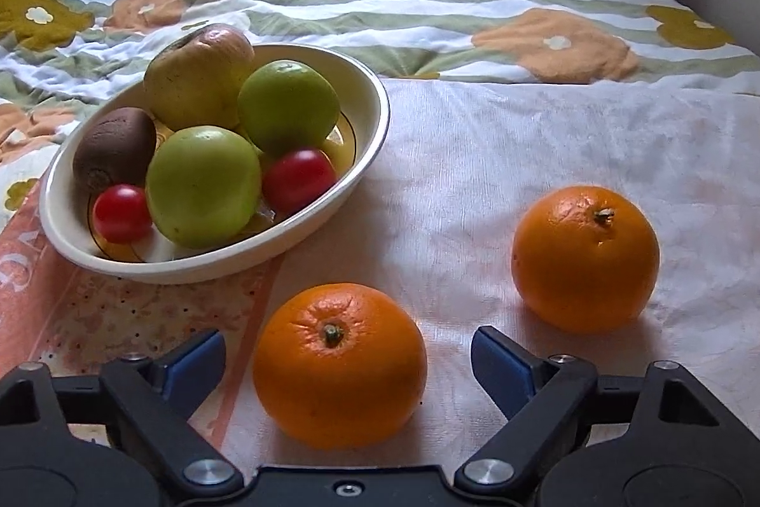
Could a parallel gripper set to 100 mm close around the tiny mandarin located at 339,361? yep
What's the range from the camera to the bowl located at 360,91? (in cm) approximately 25.9 cm
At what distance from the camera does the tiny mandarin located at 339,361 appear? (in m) approximately 0.136 m
